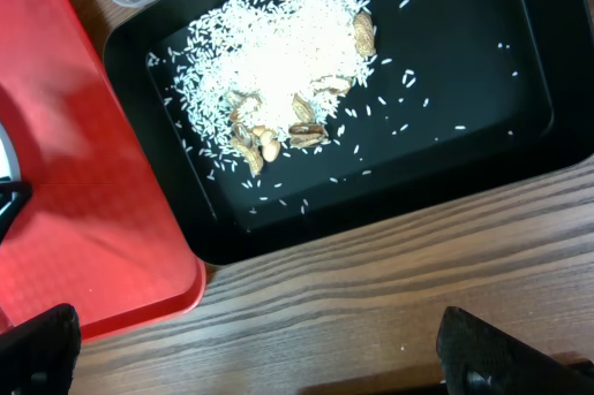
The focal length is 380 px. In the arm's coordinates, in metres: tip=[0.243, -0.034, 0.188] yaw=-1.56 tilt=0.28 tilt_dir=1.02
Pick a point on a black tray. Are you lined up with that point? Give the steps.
Black tray: at (534, 116)
Where the gripper would land: (323, 163)
Offset right in the picture ≈ 0.130 m
Offset up in the picture ≈ 0.039 m
Picture right, in the arm's axes = (cos(yaw), sin(yaw)) = (cos(-1.56), sin(-1.56)) = (0.011, -1.000)
Picture up, in the arm's axes = (-sin(yaw), cos(yaw)) = (1.000, 0.011)
Move = offset right · picture right + offset up · picture up = 0.130 · (0.011, -1.000) + 0.039 · (1.000, 0.011) = (0.040, -0.130) m
Target = tip + move = (0.243, -0.034) + (0.040, -0.130) = (0.283, -0.164) m
Distance to move = √(0.040² + (-0.130)²) = 0.136 m
Lined up (within 0.02 m)? 0.136 ≥ 0.02, so no
